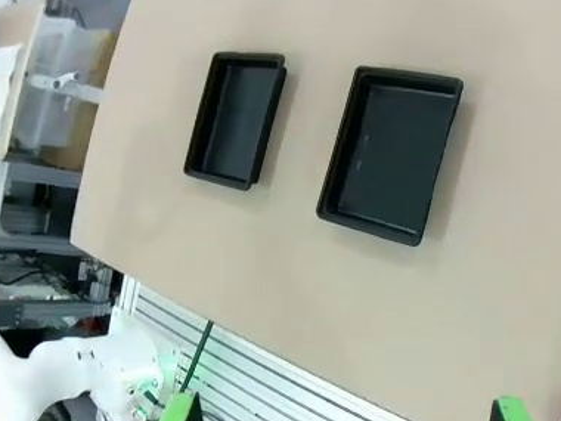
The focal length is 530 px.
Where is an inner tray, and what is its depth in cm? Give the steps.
Location: (399, 113)
Opposite edges: (338, 136), (441, 164)
Apparent span = √((441 − 338)² + (164 − 136)²) = 107 px
Actual span ≈ 12.7 cm
Depth = focal length × actual span ÷ apparent span = 530 × 12.7 ÷ 107 = 62.9 cm
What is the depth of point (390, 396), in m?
0.60
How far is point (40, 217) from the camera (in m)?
2.27
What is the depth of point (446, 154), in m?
0.57
